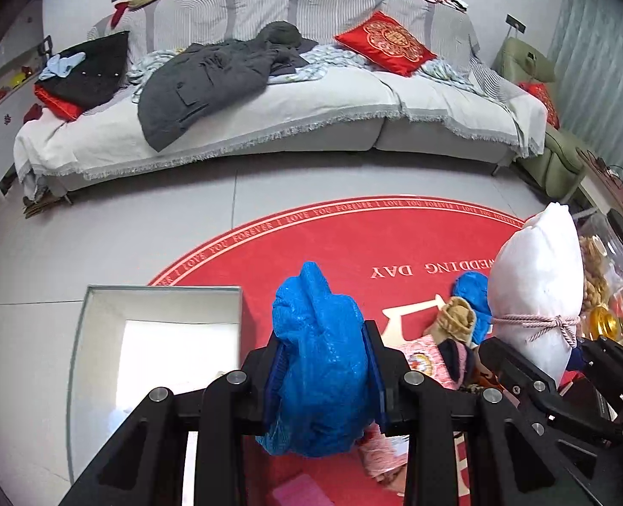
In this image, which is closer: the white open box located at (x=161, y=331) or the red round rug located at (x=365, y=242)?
It's the white open box.

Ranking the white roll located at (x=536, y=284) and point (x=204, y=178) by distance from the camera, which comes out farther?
Point (x=204, y=178) is farther.

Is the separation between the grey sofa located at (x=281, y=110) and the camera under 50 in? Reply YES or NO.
YES

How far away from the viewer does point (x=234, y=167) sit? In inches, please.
Close to 45.9 in.

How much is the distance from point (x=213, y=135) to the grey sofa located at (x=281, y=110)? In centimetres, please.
Looks like 27.0 cm.

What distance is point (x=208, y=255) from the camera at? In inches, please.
Approximately 14.6 in.

